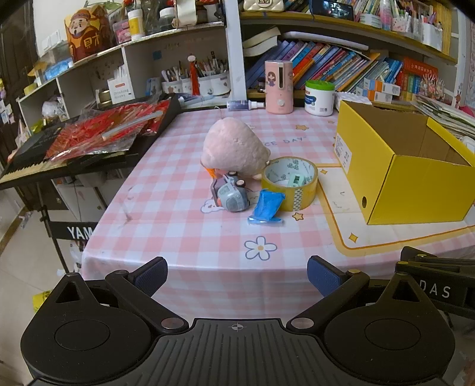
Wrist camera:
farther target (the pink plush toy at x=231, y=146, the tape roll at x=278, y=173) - The tape roll.
